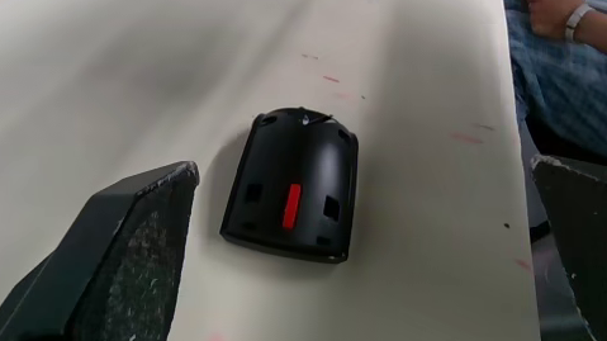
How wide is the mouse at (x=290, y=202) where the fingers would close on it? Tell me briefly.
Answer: Roughly 5.6 centimeters.
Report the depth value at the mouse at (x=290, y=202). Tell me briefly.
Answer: Depth: 21.6 centimeters.
